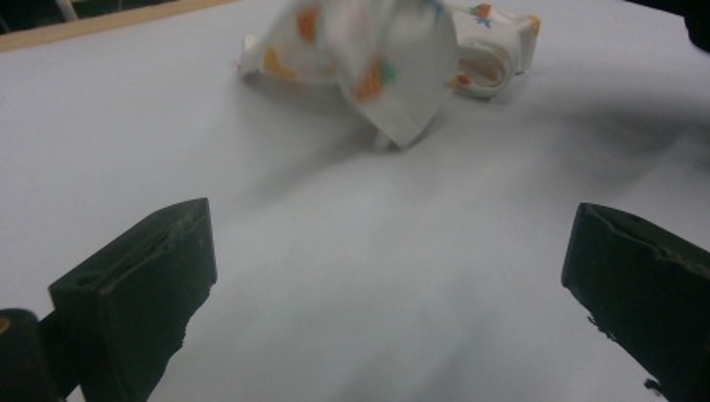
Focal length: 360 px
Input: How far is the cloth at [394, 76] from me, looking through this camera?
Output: Approx. 8.4 inches
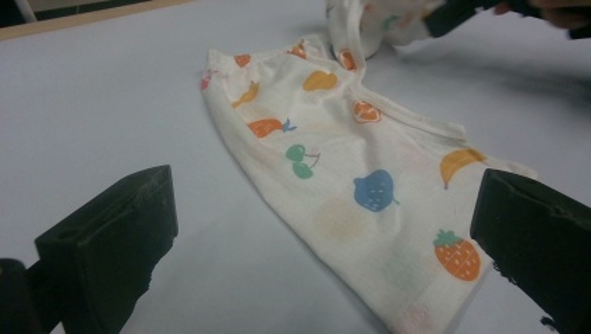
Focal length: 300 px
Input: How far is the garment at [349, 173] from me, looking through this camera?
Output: Approx. 8.0 inches
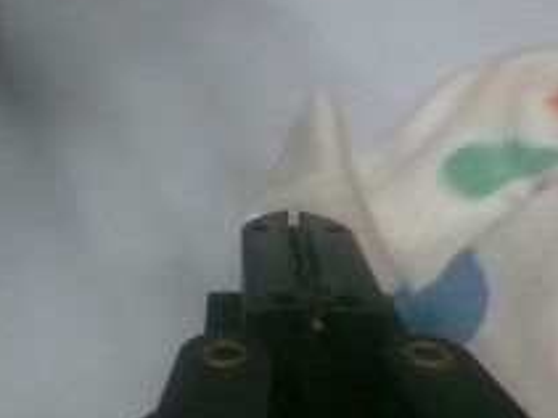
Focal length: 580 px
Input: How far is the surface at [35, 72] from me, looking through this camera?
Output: Approx. 6.7 inches
